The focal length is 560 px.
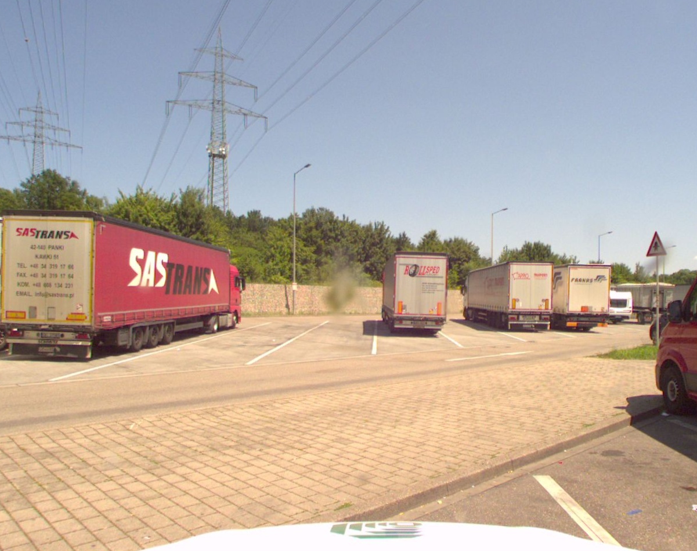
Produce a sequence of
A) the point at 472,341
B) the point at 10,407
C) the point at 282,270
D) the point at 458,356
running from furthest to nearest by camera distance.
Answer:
the point at 282,270
the point at 472,341
the point at 458,356
the point at 10,407

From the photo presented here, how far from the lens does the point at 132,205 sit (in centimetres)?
4504

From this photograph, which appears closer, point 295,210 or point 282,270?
point 295,210

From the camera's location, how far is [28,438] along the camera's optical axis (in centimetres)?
599

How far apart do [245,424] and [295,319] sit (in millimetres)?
35082

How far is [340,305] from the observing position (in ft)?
173

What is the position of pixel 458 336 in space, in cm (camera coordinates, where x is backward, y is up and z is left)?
(-2739, -298, -542)

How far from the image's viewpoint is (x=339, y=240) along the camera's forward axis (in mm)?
58351

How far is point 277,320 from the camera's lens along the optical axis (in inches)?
1598

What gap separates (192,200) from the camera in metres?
46.0

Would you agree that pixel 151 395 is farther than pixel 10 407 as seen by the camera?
Yes

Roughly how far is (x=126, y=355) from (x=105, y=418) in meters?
10.3

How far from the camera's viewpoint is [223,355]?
17.9 metres

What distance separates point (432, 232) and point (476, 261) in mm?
7361

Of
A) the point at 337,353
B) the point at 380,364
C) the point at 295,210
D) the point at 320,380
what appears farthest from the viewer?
the point at 295,210

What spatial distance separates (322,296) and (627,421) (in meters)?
44.9

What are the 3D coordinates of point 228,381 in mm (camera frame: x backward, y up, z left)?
(-11771, -2193, 2502)

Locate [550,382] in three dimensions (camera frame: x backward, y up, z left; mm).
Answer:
(-10138, -1948, -3723)

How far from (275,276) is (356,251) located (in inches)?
419

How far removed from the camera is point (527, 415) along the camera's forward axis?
7.28 m

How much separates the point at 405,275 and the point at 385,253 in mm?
35025

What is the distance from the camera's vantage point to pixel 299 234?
55.5 m

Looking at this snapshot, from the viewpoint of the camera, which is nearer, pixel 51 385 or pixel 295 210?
pixel 51 385
